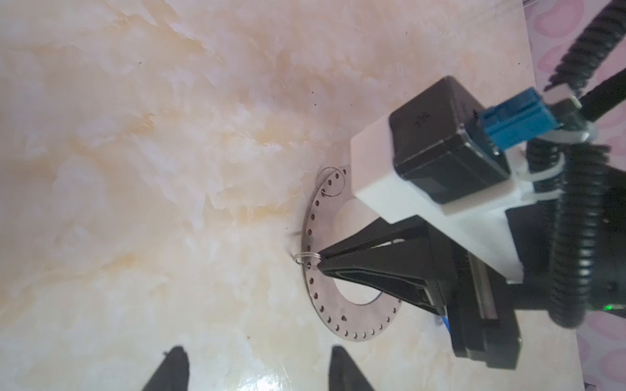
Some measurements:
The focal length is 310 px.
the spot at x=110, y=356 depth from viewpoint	0.145 meters
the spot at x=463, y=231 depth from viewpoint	0.139 meters
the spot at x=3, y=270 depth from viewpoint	0.117 meters
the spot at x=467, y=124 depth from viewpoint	0.112 meters
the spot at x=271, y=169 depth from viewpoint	0.227 meters
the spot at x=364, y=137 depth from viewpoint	0.141 meters
